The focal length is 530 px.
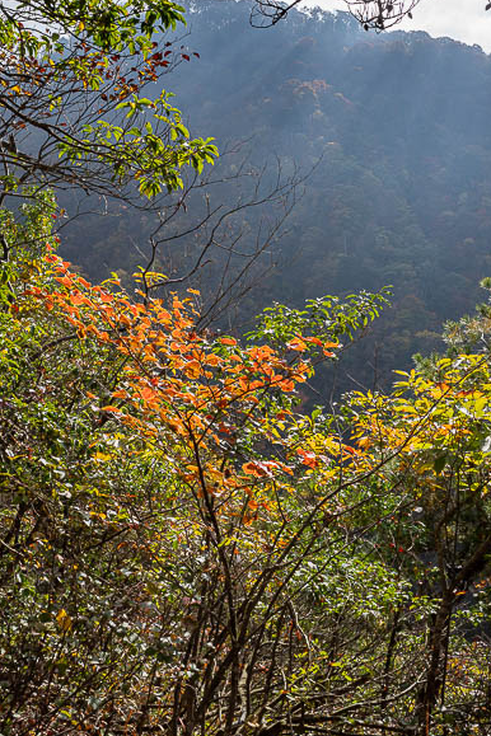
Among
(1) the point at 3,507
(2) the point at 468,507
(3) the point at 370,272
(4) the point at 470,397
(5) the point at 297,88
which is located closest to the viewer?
(4) the point at 470,397

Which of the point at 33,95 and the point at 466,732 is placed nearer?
the point at 33,95

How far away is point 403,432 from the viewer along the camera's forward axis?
10.4 ft

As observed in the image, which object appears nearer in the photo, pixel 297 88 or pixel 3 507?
pixel 3 507

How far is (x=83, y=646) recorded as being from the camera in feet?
10.5

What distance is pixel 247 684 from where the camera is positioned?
2.68 m

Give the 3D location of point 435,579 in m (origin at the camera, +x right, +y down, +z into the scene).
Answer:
(1.64, 1.80, 4.84)

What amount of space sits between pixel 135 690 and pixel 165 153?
3052 millimetres

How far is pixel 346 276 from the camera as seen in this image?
160 feet

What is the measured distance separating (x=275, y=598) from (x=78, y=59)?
3308mm

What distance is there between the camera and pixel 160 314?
3.84 m

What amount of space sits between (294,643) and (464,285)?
164 ft

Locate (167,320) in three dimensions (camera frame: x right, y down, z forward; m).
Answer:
(-0.55, -0.34, 3.71)

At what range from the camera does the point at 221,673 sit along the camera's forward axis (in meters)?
2.71

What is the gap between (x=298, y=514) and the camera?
3635 mm

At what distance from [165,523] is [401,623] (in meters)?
2.52

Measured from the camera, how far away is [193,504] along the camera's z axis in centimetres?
358

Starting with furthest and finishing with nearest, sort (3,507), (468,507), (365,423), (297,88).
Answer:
(297,88)
(468,507)
(3,507)
(365,423)

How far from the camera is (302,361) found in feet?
10.4

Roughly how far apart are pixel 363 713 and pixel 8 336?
135 inches

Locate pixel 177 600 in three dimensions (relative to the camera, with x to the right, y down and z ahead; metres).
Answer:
(-0.37, 1.24, 3.02)

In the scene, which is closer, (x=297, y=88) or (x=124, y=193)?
(x=124, y=193)

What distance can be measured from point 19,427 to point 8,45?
251 centimetres
